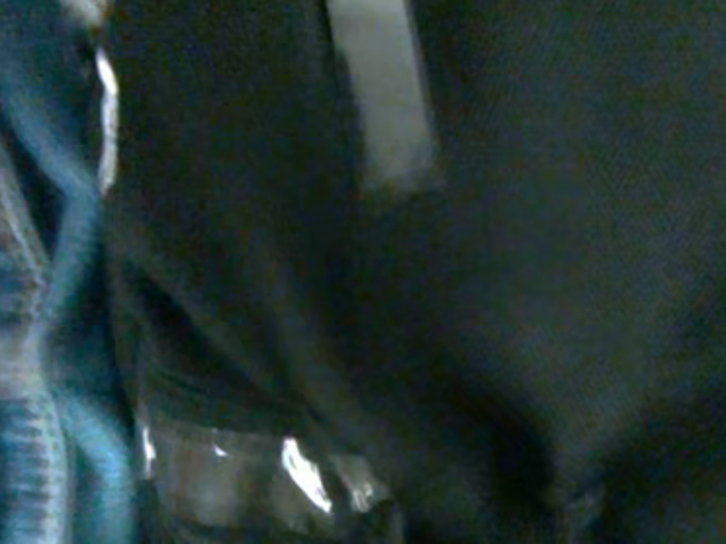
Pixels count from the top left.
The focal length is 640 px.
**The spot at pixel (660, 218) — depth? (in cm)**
13.4 cm, roughly.

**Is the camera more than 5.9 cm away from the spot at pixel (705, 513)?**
yes

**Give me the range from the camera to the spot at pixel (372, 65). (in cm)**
I'd say 13.8 cm.

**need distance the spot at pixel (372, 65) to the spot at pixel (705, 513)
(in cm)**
It's about 12.7 cm.

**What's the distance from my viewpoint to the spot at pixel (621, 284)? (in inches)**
The spot at pixel (621, 284) sits about 5.4 in away.

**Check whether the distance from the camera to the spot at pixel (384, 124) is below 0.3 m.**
yes

